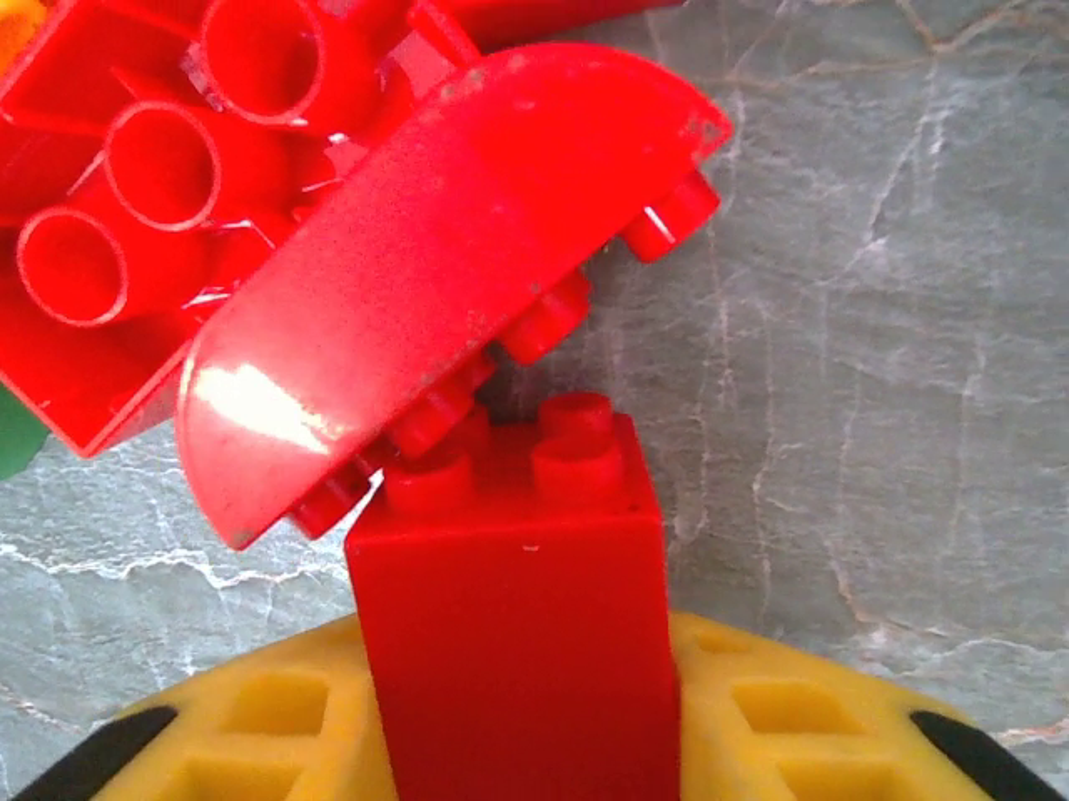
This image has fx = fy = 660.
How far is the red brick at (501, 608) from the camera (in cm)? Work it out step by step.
Actual span ≈ 3.1 cm
Endpoints: (361, 622), (665, 593)
Span in pixels = √((665 − 361)² + (622 − 593)²) = 305 px
Distance = focal length × actual span ÷ span in pixels = 660 × 3.1 ÷ 305 = 6.7 cm
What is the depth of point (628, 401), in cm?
9.2
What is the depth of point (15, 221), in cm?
7.8
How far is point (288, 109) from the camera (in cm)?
6.8
